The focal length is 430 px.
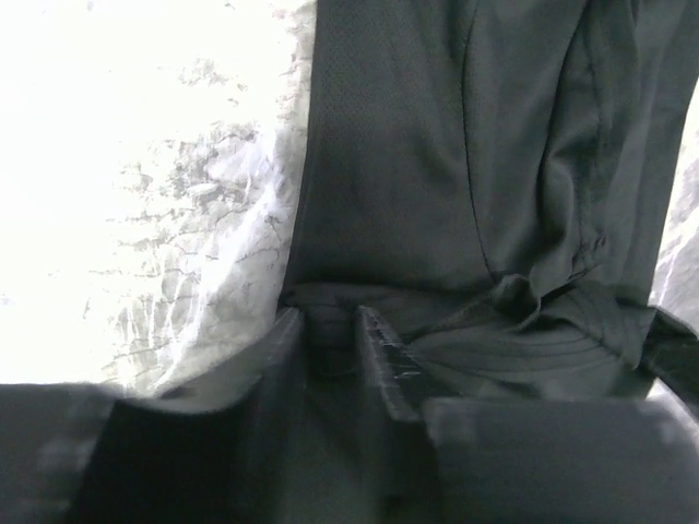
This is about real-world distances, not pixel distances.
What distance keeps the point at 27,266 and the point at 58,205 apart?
0.02m

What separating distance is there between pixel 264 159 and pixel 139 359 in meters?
0.08

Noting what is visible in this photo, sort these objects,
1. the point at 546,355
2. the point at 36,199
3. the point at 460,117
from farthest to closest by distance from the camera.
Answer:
1. the point at 546,355
2. the point at 460,117
3. the point at 36,199

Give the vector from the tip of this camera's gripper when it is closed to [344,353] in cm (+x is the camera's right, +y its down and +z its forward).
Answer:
(0.5, 1.7, 1.7)

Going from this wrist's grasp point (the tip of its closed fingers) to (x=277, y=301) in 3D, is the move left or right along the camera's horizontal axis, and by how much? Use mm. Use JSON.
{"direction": "left", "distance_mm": 20}

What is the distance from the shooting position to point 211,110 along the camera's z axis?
0.458 ft

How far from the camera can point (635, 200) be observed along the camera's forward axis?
0.23 meters

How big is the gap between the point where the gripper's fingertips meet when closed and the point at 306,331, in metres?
0.01

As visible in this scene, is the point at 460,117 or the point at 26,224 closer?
the point at 26,224

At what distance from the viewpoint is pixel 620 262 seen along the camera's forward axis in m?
0.23

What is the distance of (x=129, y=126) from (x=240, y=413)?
105 millimetres

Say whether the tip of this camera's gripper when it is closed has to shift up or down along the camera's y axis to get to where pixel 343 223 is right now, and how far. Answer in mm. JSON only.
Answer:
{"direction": "up", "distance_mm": 33}

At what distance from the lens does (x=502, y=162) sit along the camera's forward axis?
0.18 meters

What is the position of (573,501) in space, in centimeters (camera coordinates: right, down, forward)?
(1.5, 1.6, 2.9)

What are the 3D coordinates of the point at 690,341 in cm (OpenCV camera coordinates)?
(17.4, 3.9, 21.4)

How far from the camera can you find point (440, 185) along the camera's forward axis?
17.4cm

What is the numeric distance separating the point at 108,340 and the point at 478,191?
0.15 metres

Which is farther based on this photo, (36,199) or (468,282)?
(468,282)

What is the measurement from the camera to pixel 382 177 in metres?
0.16

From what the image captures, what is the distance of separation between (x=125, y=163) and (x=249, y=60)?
2.07 inches

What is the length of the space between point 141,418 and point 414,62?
0.16 meters

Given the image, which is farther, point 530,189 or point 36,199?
point 530,189

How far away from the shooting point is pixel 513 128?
185 millimetres

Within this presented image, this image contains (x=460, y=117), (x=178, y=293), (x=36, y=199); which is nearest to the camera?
(x=36, y=199)

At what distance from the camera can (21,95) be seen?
119mm

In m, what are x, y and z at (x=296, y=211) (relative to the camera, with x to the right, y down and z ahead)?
(-0.019, -0.020, 0.157)

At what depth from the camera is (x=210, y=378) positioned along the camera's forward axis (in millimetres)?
85
